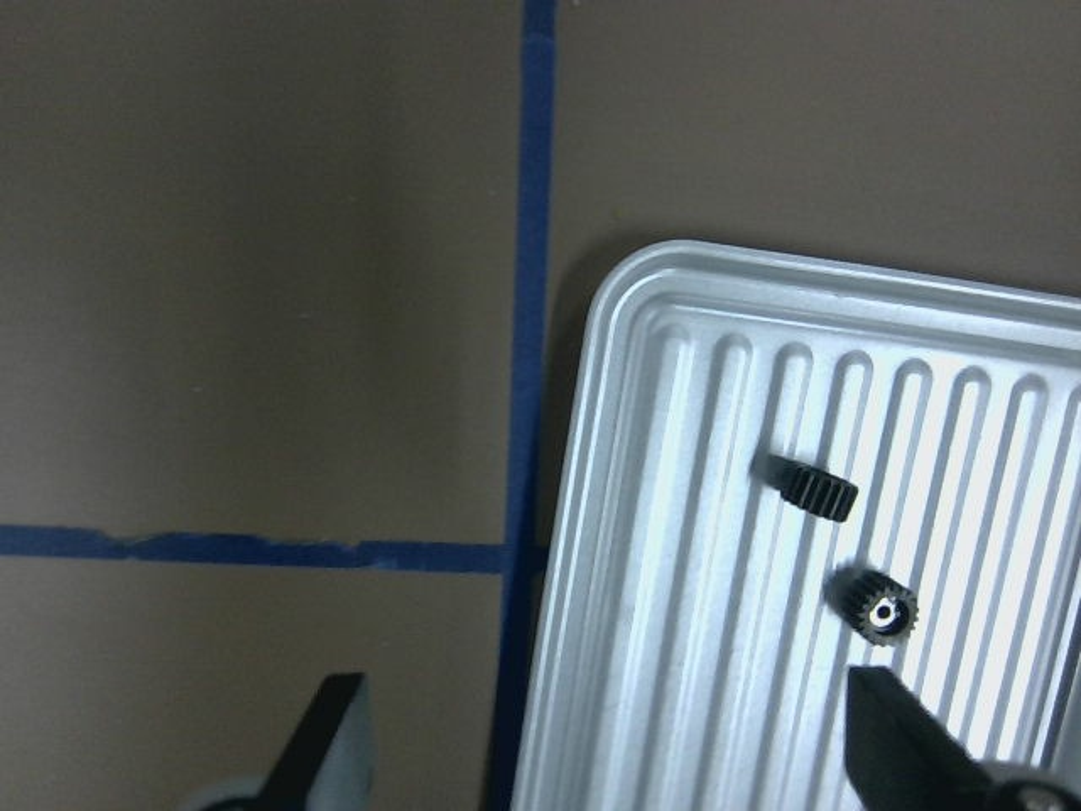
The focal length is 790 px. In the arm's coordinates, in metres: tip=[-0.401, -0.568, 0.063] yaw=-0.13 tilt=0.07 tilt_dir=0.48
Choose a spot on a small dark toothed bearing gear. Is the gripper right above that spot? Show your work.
Small dark toothed bearing gear: at (869, 600)
Where the gripper would land: (570, 579)
Offset right in the image ≈ 0.092 m
Offset up in the image ≈ -0.011 m
Image right, in the arm's axes = (cos(yaw), sin(yaw)) = (cos(-0.13), sin(-0.13)) = (0.992, -0.130)
Image up, in the arm's axes = (-sin(yaw), cos(yaw)) = (0.130, 0.992)
Move = offset right × image right + offset up × image up = 0.092 × (0.992, -0.130) + (-0.011) × (0.130, 0.992) = (0.090, -0.023) m
New position = tip + move = (-0.401, -0.568) + (0.090, -0.023) = (-0.311, -0.591) m
Distance to move = √(0.090² + (-0.023)²) = 0.093 m
Lined up (within 0.02 m)? 0.093 ≥ 0.02, so no
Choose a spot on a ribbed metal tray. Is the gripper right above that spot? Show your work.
Ribbed metal tray: at (693, 659)
Where the gripper would land: (570, 579)
Offset right in the image ≈ 0.038 m
Offset up in the image ≈ -0.030 m
Image right, in the arm's axes = (cos(yaw), sin(yaw)) = (cos(-0.13), sin(-0.13)) = (0.992, -0.130)
Image up, in the arm's axes = (-sin(yaw), cos(yaw)) = (0.130, 0.992)
Move = offset right × image right + offset up × image up = 0.038 × (0.992, -0.130) + (-0.030) × (0.130, 0.992) = (0.034, -0.035) m
New position = tip + move = (-0.401, -0.568) + (0.034, -0.035) = (-0.367, -0.603) m
Distance to move = √(0.034² + (-0.035)²) = 0.049 m
Lined up (within 0.02 m)? 0.049 ≥ 0.02, so no
